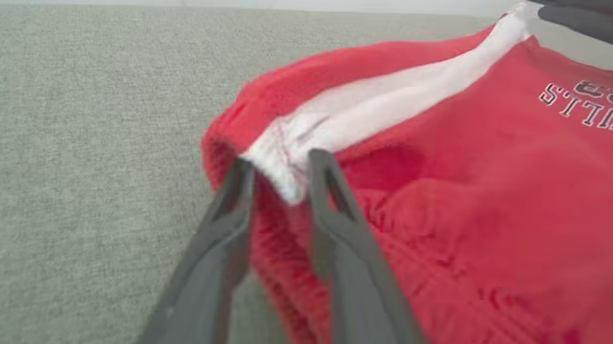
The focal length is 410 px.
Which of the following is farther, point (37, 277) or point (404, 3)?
point (404, 3)

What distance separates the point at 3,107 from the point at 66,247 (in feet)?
0.264

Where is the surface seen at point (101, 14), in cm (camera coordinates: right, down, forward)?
(-13.3, -10.3, 25.0)

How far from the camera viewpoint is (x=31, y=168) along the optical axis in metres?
0.144

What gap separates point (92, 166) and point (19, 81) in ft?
0.225

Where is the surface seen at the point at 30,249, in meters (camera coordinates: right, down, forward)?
(-0.088, 0.025, 0.123)

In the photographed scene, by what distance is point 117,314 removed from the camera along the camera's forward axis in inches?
4.67

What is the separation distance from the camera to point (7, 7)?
23.1cm

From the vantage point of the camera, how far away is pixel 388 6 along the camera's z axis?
0.536 m

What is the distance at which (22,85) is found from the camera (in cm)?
17.5

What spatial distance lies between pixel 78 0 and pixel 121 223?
13.86 inches

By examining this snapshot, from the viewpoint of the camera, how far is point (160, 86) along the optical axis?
20.1cm

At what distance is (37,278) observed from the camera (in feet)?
0.387

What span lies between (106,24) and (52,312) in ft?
0.624

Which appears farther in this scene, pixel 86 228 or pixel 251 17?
pixel 251 17

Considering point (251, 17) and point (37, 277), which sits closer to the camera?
point (37, 277)

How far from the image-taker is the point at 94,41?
21.9 centimetres

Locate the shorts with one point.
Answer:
[535, 208]
